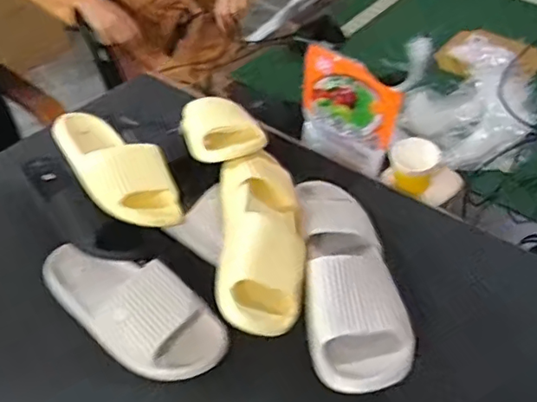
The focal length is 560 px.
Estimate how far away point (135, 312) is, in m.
0.673
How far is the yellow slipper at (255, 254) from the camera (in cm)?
71.1
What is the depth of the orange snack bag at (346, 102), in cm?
93.8
